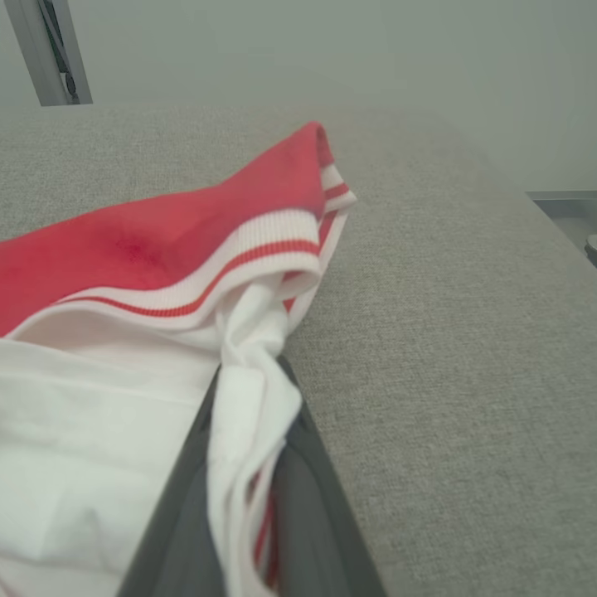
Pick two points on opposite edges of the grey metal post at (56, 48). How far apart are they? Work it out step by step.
Actual span: about 7.2 cm
Opposite edges: (23, 57), (78, 43)
Span in pixels = sqrt((78 - 23)^2 + (57 - 43)^2) = 57 px
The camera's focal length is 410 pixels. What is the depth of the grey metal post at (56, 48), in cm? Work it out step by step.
Distance from the camera = focal length * actual span / span in pixels = 410 * 7.2 / 57 = 51.8 cm
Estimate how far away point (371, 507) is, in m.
0.119
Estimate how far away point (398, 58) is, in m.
0.559
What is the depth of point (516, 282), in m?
0.185
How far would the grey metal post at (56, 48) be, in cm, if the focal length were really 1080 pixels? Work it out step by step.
Distance from the camera = focal length * actual span / span in pixels = 1080 * 7.2 / 57 = 136.4 cm
